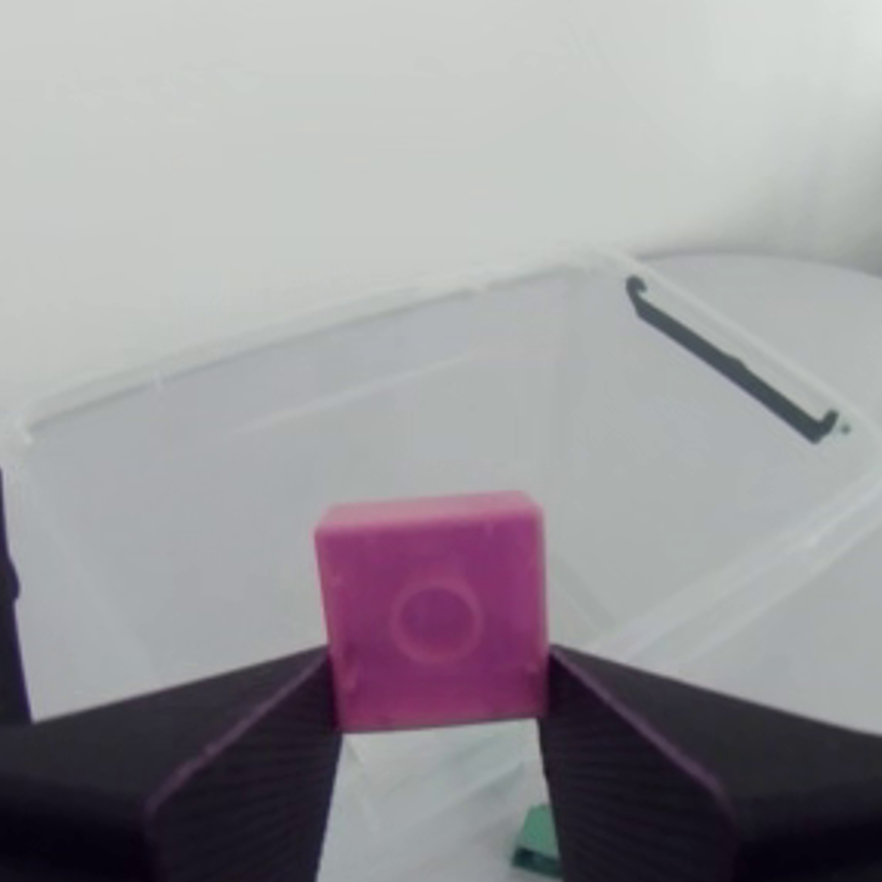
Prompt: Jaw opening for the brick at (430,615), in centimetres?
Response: 3.1 cm

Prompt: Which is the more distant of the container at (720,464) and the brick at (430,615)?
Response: the container

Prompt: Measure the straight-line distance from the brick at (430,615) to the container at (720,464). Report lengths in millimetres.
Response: 239 mm

